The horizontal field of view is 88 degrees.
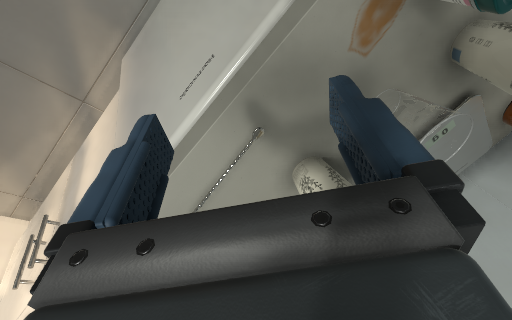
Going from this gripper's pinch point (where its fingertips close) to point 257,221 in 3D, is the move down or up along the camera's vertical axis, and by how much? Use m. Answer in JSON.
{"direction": "down", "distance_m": 0.039}

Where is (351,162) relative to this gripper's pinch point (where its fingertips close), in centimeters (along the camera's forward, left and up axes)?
(-3.2, -4.9, -2.5)

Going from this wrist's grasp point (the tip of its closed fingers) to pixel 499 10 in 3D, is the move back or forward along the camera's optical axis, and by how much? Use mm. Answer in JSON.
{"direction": "forward", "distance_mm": 60}

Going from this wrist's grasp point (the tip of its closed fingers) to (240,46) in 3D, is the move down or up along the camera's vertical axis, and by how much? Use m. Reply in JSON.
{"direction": "up", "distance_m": 0.127}

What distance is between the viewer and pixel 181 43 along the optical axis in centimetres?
54.8

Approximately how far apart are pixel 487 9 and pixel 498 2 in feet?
0.04

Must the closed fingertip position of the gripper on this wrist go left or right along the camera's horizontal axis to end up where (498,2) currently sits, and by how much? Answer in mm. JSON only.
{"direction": "right", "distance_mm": 194}

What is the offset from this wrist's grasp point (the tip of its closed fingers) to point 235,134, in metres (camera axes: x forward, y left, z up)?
(0.190, 0.020, 0.009)

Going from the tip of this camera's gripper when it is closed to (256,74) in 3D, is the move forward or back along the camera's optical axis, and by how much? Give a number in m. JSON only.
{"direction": "forward", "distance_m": 0.149}

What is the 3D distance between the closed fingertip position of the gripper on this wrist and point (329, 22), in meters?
0.21

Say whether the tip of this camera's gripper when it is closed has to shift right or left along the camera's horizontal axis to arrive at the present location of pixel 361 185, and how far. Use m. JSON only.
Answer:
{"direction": "right", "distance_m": 0.033}

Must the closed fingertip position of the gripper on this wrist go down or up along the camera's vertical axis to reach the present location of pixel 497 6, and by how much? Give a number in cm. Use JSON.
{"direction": "up", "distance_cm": 9.6}

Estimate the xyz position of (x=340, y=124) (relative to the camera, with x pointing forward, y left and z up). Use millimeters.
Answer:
(131, -42, 18)

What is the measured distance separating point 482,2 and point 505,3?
1.5 cm

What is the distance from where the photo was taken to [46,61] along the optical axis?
3.205 ft

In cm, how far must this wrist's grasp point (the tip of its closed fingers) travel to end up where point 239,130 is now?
18.9

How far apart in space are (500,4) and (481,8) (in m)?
0.01

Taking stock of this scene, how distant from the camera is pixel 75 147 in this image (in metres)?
1.21

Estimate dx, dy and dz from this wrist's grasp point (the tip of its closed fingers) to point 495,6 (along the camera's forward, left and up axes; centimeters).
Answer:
(5.7, -19.4, 9.6)

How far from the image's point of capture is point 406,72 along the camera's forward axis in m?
0.38
